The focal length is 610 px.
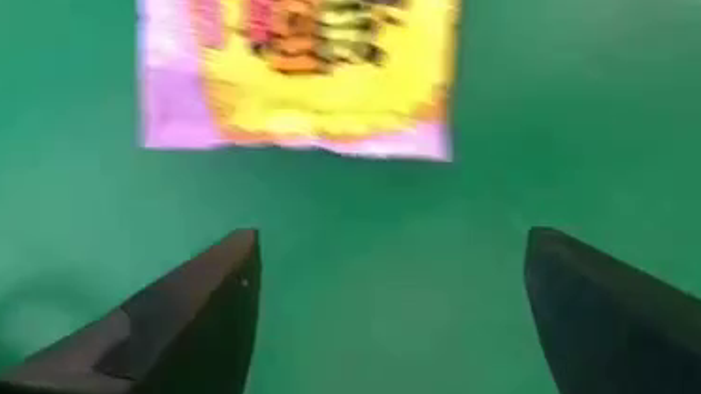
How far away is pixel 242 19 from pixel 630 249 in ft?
0.379

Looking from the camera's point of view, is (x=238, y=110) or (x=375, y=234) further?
(x=375, y=234)

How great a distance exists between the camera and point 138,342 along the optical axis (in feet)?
0.216

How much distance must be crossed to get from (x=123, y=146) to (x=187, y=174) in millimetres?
20

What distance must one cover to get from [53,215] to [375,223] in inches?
3.65

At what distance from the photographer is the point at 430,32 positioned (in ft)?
0.474

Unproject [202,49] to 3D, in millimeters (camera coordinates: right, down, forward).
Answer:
(-35, -35, 144)

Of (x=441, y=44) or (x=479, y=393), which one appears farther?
(x=479, y=393)

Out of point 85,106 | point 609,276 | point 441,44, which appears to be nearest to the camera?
point 609,276

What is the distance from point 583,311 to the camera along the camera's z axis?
0.087 meters

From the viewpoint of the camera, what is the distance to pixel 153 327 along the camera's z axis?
6.9 centimetres

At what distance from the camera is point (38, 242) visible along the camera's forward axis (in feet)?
0.582

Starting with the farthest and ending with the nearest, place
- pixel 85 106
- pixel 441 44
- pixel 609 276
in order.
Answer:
pixel 85 106
pixel 441 44
pixel 609 276

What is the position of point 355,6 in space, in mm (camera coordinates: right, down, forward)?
(1, -45, 141)

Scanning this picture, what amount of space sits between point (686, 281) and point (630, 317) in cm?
10.3

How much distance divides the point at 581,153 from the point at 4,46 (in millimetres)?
159

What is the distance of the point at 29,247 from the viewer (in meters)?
0.178

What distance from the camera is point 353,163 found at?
0.163 m

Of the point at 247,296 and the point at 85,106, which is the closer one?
the point at 247,296

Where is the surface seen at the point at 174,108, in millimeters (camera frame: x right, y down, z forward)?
(-44, -22, 150)

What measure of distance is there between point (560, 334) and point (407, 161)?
2.98 inches

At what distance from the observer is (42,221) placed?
0.176 metres

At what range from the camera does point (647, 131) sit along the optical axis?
15.5cm
